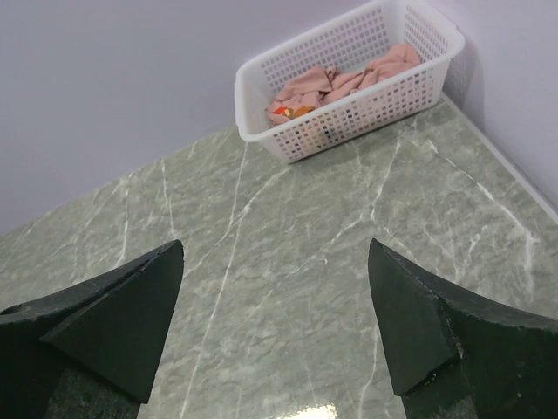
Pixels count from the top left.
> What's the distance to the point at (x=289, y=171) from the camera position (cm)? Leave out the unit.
60.1
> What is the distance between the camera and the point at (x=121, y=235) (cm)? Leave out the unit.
68.5
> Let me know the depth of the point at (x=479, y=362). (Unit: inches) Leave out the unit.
2.5
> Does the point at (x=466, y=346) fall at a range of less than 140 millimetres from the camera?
Yep
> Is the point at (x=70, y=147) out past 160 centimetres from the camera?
Nope
